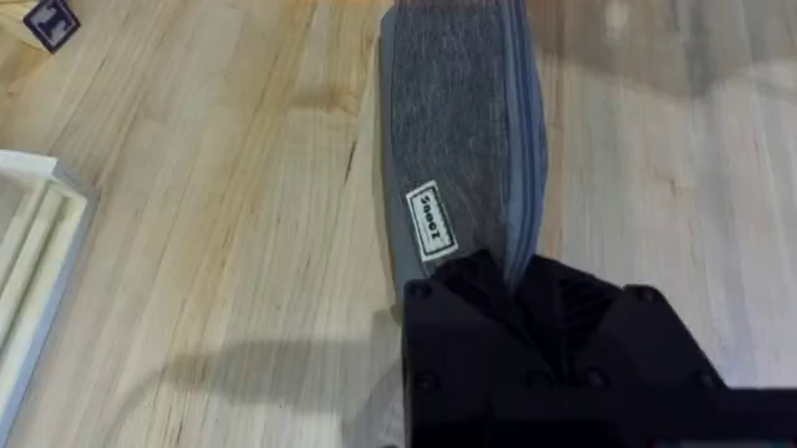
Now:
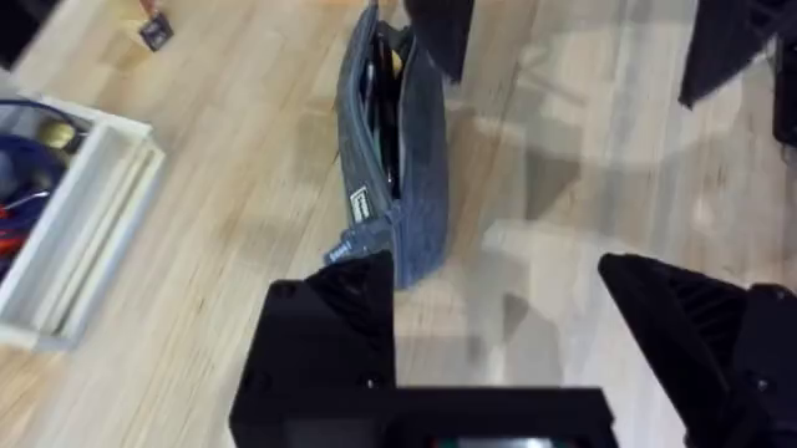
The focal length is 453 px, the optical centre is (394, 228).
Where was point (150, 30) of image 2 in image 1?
[43, 19]
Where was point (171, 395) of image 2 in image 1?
out of view
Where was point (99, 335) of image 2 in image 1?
out of view
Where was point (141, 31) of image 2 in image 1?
[29, 21]
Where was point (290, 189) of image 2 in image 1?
[290, 228]
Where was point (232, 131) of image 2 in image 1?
[188, 153]
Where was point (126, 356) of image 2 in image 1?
out of view
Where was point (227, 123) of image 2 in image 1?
[178, 143]
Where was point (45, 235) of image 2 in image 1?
out of view
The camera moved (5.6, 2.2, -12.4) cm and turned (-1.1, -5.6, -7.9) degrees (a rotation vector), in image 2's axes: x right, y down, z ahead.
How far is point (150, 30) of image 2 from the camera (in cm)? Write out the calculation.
Match in image 1: (43, 19)
Lens distortion: small
Without the rotation = (43, 19) rotated by (1.1, 5.6, 7.9) degrees = (136, -19)
Disparity in y = -19 - 30 = -49 px
Pixels from centre = -19 - 228 = -247 px
Depth = (focal length × move down - pixels from centre × move ahead) / disparity = (453 × 2.2 - (-247) × (-12.4)) / (-49) = (996.6 - 3062.8) / (-49) = -2066.2 / (-49) = 42.2 cm
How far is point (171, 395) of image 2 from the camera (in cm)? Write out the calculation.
Match in image 1: out of view, so can't triangulate
Depth ≈ 33.9 cm
